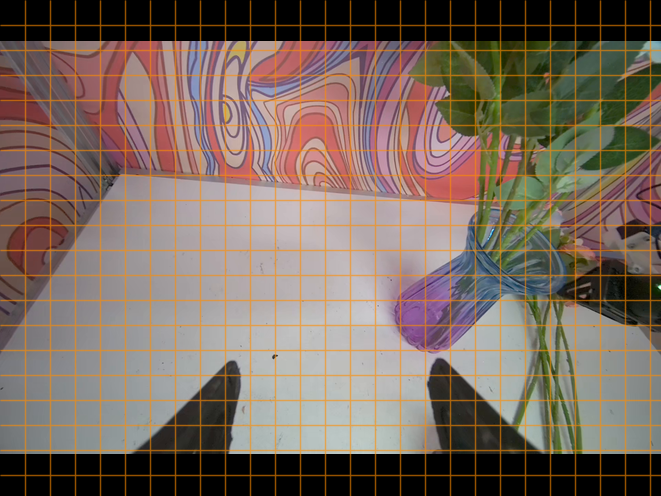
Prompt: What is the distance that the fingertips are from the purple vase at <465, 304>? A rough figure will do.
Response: 26 cm

